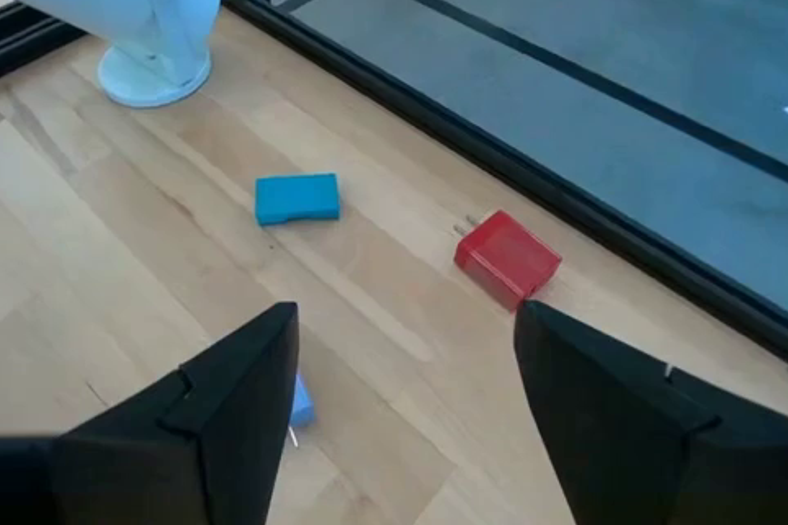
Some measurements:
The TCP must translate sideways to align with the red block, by 8 cm to the right.
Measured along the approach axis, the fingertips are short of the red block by 23 cm.
